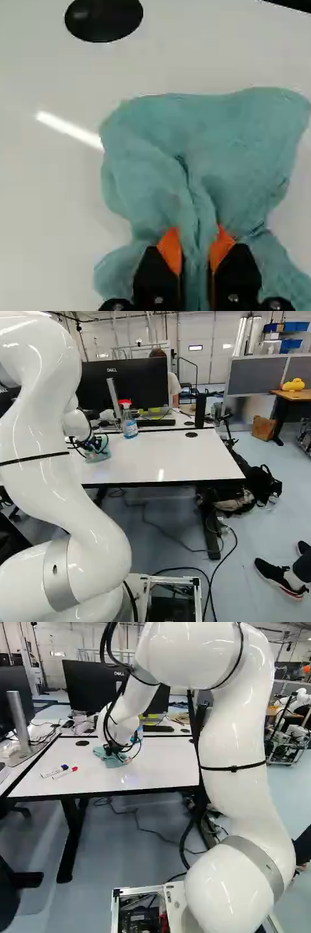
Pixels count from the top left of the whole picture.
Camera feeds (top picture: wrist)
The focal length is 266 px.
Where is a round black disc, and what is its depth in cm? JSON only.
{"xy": [103, 14], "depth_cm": 30.6}
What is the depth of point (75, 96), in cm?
26.5
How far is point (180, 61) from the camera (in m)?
0.282
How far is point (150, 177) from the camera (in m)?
0.161
